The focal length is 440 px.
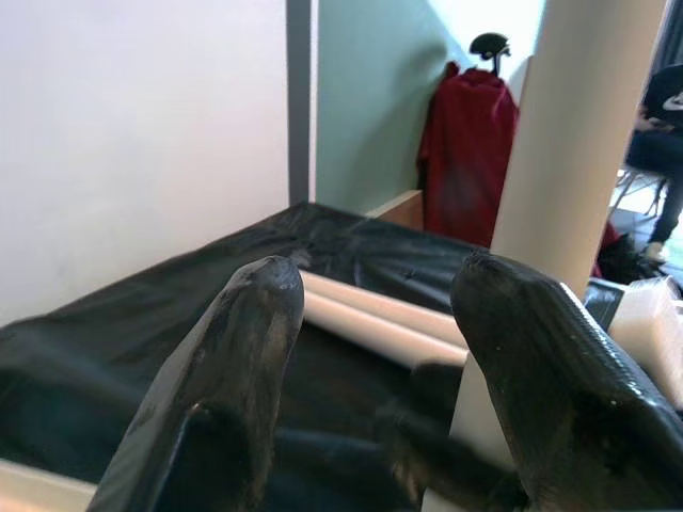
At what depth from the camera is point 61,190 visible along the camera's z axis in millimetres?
496

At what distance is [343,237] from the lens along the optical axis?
769 millimetres

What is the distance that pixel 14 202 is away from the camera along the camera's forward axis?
0.46 metres

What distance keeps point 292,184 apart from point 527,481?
2.834 feet

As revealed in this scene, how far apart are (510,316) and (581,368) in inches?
0.64

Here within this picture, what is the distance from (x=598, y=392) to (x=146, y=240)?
645mm

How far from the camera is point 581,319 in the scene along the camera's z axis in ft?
0.22

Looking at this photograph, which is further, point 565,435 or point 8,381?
point 8,381

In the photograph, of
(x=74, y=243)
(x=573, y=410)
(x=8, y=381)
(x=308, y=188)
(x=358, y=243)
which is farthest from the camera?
(x=308, y=188)

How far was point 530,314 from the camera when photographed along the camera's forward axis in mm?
72

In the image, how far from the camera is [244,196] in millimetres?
793

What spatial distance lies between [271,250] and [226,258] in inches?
2.97

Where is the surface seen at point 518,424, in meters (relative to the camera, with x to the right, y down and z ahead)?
(0.029, 0.028, 0.071)

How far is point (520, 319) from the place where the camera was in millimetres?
73

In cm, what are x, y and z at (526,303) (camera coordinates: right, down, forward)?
(3.1, 0.8, 7.4)

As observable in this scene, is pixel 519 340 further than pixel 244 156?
No

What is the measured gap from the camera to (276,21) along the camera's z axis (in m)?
0.77

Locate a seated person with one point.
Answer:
(662, 138)
